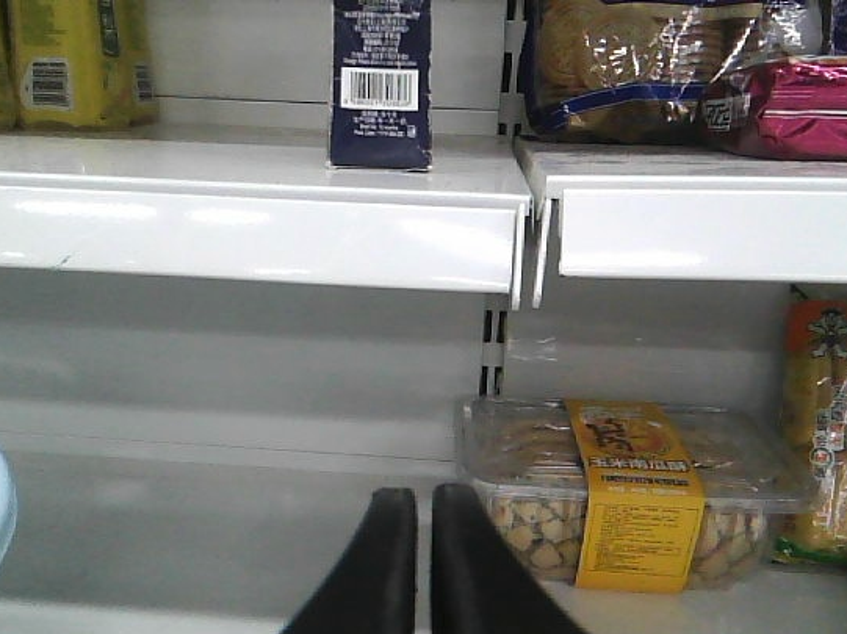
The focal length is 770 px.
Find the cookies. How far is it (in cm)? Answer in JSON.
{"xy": [623, 66], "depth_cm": 46.5}
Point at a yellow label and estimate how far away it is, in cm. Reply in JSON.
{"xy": [623, 492], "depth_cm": 49.3}
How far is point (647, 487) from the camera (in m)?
0.496
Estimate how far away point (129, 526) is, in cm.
60.5
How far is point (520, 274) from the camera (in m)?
0.257
